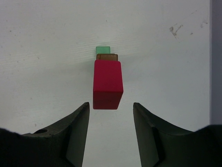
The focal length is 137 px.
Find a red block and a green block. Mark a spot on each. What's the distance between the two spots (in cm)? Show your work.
Red block: pixel (108, 81), depth ≈ 13.8 cm
Green block: pixel (103, 49), depth ≈ 28.5 cm
Gap in the image plane ≈ 7.3 cm
Depth gap = 28.5 - 13.8 = 14.7 cm
Total distance = √(gap in the image plane² + depth gap²) = √(7.3² + 14.7²) = 16.4 cm
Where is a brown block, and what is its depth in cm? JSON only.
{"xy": [107, 56], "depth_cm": 18.4}
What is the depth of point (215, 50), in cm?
34.8
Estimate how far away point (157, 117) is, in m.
0.100
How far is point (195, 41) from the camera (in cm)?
33.7
